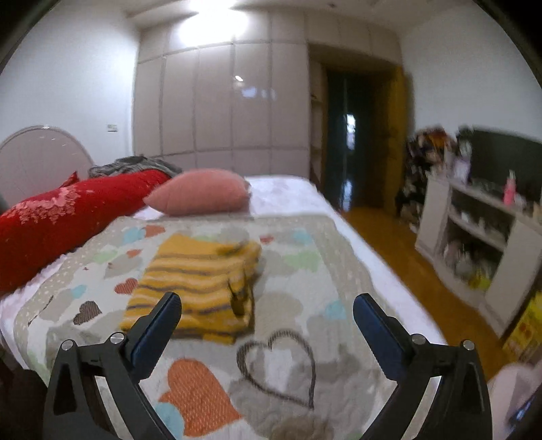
What is the distance between the camera and the surface at (x=286, y=312) (cm)? -> Around 32.4 cm.
Estimate the distance from the camera to the surface at (x=308, y=65). Use cm. -> That's 175.5 cm.
Camera-to-surface at (x=137, y=90) range (cm)? -> Roughly 175.2 cm.
The surface at (x=137, y=90) is how far from the surface at (x=382, y=381) (cm)? -> Best guess: 307.3 cm.
quick check: the surface at (x=349, y=241) or the surface at (x=250, y=353) closer to cam? -> The surface at (x=250, y=353) is closest.
Give me the depth of the surface at (x=382, y=381). Use cm. -> 19.2 cm, roughly.
What is the distance between the surface at (x=159, y=124) and the surface at (x=349, y=241), measured point to point (cm)? -> Roughly 246.0 cm in a straight line.
What's the distance to the surface at (x=159, y=124) from the camera position (cm)? -> It's about 198.7 cm away.
